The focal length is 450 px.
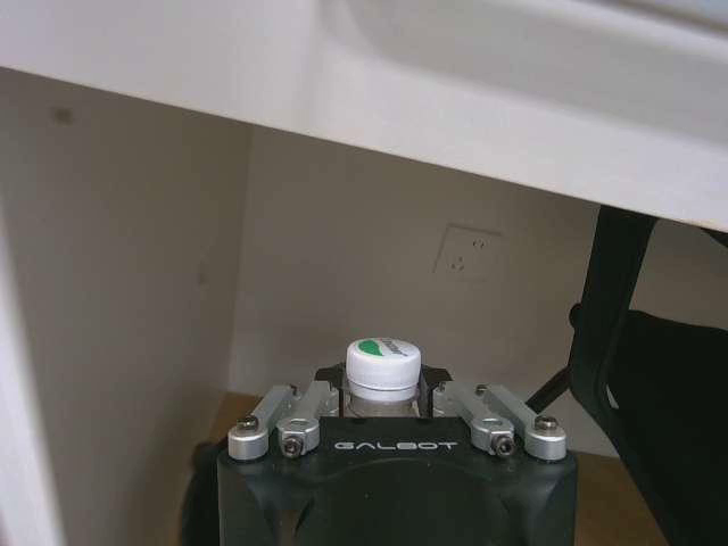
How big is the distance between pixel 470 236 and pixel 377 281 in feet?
0.52

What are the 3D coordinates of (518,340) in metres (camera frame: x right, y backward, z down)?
(0.272, -0.758, 0.109)

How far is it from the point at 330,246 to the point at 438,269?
6.77 inches

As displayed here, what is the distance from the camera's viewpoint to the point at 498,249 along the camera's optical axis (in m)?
0.69

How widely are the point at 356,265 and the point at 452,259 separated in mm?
148

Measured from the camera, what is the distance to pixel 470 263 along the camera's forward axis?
69.2 centimetres

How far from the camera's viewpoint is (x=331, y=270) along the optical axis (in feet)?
2.26

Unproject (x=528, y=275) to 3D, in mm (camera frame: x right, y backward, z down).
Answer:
(272, -711, -1)

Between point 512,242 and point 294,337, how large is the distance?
38.3cm

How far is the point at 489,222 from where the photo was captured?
0.67 m

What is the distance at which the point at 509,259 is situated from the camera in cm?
69.8

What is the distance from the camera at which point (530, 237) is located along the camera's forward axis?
2.251 ft

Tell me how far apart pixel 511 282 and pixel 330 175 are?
1.096ft

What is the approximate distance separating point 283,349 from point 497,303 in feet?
1.20

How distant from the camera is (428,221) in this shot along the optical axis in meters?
0.66

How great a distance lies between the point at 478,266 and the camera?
0.70 metres

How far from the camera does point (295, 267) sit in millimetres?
686

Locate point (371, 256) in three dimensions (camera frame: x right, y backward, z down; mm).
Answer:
(19, -680, -31)
